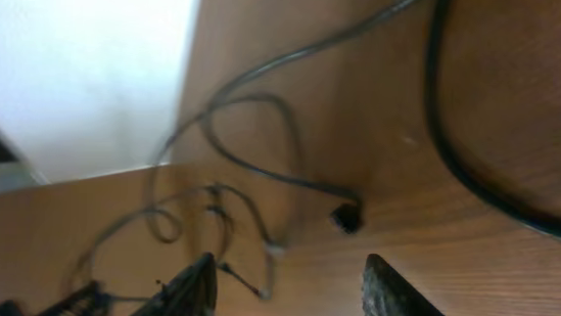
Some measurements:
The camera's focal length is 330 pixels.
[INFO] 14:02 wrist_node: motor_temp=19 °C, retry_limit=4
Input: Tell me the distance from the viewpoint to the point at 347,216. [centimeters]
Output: 25.0 centimeters
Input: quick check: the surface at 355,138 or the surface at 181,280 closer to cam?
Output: The surface at 181,280
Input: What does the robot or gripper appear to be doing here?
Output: Possibly reaching for or handling cables
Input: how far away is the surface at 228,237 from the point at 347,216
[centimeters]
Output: 37.8 centimeters
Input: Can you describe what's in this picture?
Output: A blurry, tilted close-up shows thin dark cables lying tangled on a brown surface, with a pale white object at the upper left and dark gripper tips along the bottom edge.
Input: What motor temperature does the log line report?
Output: 19 °C
